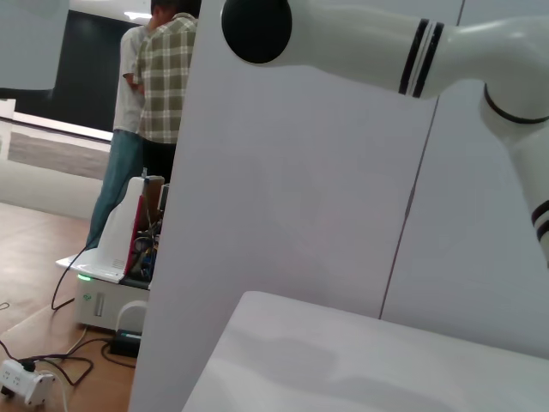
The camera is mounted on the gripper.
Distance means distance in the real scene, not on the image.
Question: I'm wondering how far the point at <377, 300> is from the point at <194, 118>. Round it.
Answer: Roughly 0.37 m.

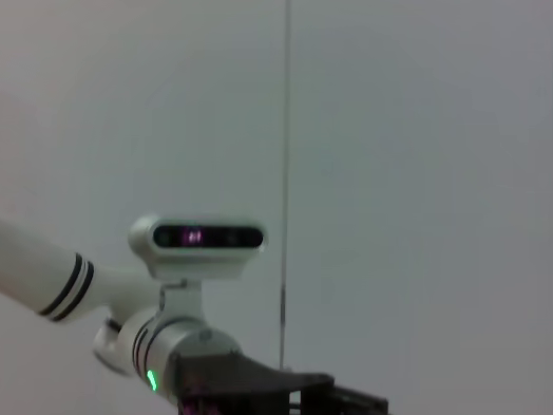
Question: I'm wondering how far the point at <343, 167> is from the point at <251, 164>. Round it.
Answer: Roughly 0.10 m.

